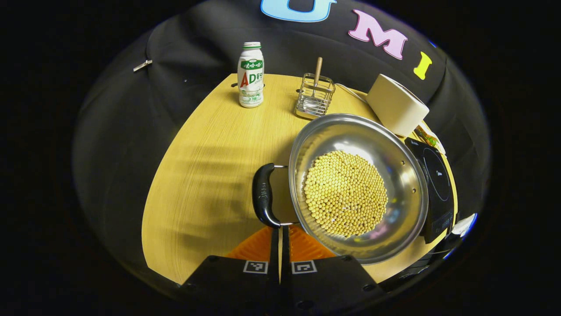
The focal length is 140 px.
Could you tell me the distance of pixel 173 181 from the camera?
189 millimetres

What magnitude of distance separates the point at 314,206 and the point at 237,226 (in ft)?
0.384

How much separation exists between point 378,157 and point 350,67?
0.581 m

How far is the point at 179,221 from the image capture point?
0.155 meters

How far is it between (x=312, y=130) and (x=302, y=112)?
0.407 feet

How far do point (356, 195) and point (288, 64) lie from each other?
652 millimetres

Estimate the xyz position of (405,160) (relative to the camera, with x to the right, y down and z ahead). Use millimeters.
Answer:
(263, -1, 222)

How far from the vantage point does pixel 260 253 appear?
0.274 ft

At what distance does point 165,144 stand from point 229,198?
68.3 centimetres

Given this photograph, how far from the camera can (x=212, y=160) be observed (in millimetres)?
228

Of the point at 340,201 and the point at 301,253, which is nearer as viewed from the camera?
the point at 301,253

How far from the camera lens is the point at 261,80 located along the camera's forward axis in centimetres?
27.8

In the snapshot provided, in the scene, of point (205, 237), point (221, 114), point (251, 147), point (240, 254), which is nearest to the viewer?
point (240, 254)

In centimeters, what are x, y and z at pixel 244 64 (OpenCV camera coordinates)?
(-8.2, -22.8, 21.9)

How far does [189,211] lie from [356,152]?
33.2cm

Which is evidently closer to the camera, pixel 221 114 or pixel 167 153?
pixel 167 153

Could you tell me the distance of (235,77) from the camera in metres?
0.440

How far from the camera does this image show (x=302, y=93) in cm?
30.3

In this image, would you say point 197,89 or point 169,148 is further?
point 197,89

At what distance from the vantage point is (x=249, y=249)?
0.087 metres

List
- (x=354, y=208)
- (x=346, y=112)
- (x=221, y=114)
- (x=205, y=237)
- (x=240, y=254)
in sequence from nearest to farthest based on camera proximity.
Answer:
(x=240, y=254) < (x=205, y=237) < (x=354, y=208) < (x=221, y=114) < (x=346, y=112)

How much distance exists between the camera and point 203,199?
0.610 ft

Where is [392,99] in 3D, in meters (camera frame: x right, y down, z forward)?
(0.342, -0.221, 0.302)
